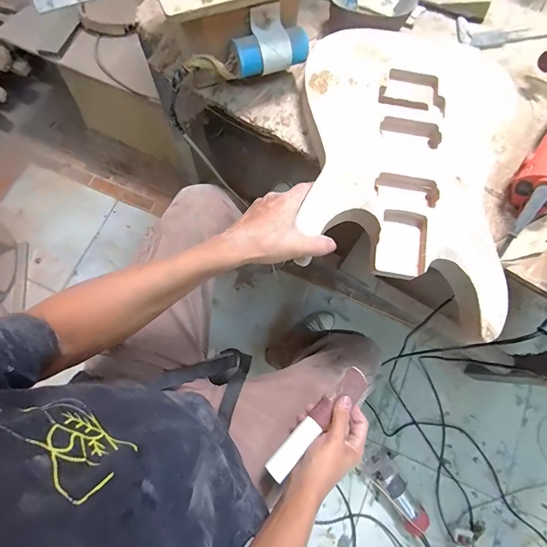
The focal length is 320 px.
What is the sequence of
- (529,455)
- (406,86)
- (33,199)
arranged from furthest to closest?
(33,199) → (529,455) → (406,86)

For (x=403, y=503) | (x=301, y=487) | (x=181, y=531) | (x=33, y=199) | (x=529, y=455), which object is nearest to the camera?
(x=181, y=531)

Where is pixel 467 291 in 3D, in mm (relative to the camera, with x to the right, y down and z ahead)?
(237, 22, 395)

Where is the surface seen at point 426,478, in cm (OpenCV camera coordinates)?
(47.2, 63.3, 100.1)

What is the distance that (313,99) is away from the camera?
0.453 meters

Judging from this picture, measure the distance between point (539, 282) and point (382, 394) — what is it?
74.0cm

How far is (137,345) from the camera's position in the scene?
0.506m

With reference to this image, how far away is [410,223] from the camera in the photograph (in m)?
0.420

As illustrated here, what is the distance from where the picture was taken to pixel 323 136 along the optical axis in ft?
1.441

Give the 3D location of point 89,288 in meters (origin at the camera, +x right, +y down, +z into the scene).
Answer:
(-0.199, 0.016, 0.349)

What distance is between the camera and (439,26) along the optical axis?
0.548 meters

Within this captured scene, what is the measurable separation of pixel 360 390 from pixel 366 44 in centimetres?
50.7

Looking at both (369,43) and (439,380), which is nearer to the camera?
(369,43)

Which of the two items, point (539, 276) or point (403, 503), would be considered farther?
point (403, 503)

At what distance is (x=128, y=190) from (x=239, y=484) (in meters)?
1.095

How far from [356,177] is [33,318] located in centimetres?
39.9

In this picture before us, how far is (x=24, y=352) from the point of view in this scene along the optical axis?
28.2 cm

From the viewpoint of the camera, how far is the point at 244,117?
0.495 metres

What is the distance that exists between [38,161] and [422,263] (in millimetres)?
1386

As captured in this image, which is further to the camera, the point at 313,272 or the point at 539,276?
the point at 313,272

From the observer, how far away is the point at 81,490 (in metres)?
0.203

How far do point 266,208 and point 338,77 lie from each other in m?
0.239

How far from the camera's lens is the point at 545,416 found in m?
1.043
